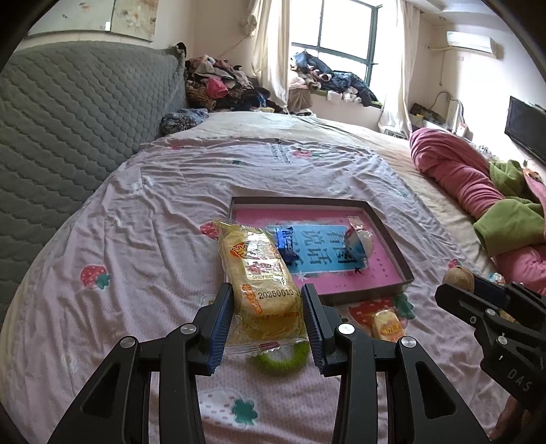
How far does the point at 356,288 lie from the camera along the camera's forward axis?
0.308 metres

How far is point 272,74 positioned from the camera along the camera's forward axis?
1.841 metres

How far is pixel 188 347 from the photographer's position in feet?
0.227

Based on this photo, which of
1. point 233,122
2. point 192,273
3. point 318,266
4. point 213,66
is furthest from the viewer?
point 213,66

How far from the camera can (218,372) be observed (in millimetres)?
199

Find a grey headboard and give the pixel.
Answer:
(68,120)

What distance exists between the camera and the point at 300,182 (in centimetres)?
52.3

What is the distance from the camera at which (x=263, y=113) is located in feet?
4.484

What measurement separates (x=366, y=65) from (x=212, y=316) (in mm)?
3907

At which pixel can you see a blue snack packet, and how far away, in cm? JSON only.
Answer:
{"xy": [285, 244], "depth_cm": 33.6}

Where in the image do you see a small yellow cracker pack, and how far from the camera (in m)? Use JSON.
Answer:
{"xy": [387, 324], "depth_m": 0.232}

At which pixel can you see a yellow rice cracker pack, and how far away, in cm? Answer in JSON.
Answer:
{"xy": [259, 277], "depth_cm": 11.8}

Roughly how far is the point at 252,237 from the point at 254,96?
72.46 inches

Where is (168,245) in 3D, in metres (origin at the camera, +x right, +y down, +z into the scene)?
(-0.179, 0.019, 0.342)

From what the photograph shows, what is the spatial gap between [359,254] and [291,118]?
125.7 centimetres

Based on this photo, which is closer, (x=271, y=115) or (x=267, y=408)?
(x=267, y=408)

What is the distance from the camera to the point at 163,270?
0.988 feet

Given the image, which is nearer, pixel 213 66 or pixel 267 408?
pixel 267 408

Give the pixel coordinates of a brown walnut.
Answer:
(459, 277)

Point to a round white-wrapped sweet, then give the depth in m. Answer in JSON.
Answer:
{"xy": [358, 241], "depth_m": 0.326}

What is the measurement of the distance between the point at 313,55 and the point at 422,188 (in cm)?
284.7

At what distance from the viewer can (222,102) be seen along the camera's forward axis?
4.709 feet

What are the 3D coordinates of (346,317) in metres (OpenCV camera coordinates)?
(0.110, 0.120, 0.272)
